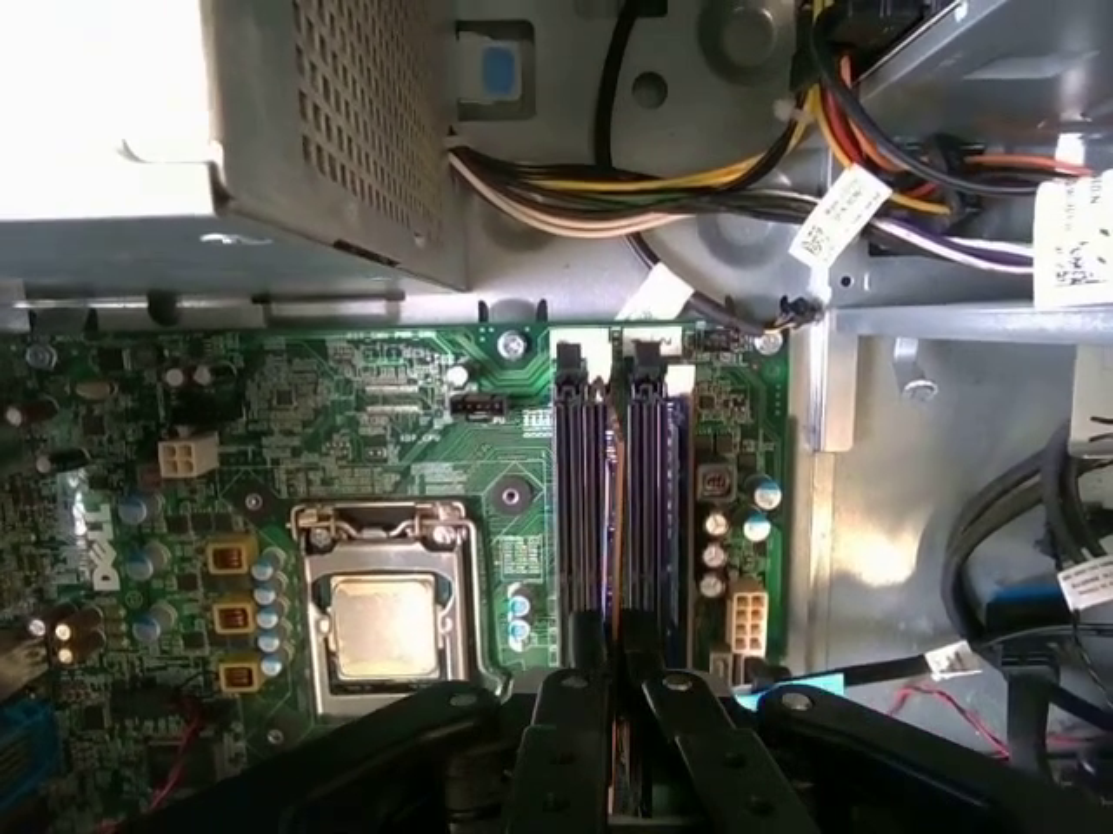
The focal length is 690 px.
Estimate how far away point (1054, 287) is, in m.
0.098
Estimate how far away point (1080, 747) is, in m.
0.217
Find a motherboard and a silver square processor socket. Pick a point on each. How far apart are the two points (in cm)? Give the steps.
Motherboard: at (272, 530), depth ~ 20.1 cm
Silver square processor socket: at (385, 612), depth ~ 20.0 cm
Gap across the image ~ 4.1 cm
Depth gap = 20.1 - 20.0 = 0.1 cm
Distance = sqrt(gap across the image**2 + depth gap**2) = sqrt(4.1**2 + 0.1**2) = 4.1 cm
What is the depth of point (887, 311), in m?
0.163
